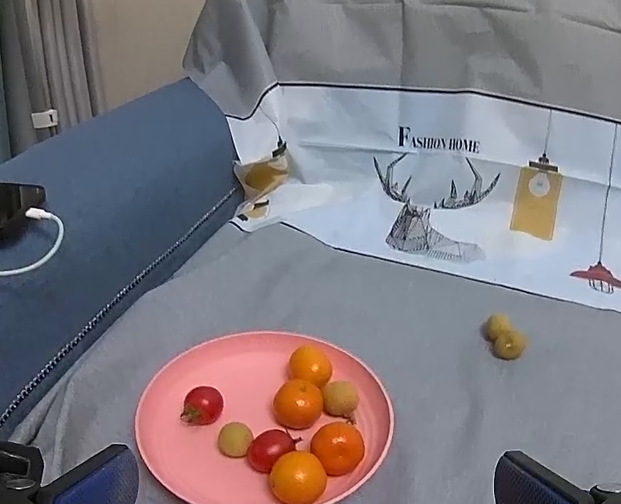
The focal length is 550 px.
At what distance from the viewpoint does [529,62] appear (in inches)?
25.92

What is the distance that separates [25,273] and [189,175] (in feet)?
0.890

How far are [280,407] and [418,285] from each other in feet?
0.834

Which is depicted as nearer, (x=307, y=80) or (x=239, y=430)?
(x=239, y=430)

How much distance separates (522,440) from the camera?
0.400 meters

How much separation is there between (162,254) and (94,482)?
0.507 metres

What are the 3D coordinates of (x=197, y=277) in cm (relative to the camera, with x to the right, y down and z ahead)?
(-12.0, 2.6, 57.4)

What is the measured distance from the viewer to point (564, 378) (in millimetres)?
461

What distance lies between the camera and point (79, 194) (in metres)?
0.485

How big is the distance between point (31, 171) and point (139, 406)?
271 millimetres

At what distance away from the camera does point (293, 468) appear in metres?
0.343

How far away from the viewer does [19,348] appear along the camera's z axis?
15.25 inches

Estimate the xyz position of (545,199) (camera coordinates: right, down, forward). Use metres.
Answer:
(0.316, -0.077, 0.696)

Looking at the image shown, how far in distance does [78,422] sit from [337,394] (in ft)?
0.682

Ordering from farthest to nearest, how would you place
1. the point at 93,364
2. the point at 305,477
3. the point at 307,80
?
the point at 307,80
the point at 93,364
the point at 305,477

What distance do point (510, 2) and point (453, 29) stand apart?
8.9 centimetres

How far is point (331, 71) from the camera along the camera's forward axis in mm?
742

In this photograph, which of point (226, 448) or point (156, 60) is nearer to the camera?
point (226, 448)

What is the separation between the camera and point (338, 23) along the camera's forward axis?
72.7 centimetres

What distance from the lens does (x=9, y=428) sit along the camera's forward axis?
368 mm

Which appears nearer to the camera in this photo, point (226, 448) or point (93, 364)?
point (226, 448)

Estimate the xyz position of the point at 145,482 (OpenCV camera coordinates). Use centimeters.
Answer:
(-12.1, 16.4, 36.1)

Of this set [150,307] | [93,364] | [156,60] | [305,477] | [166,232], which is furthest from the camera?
[156,60]
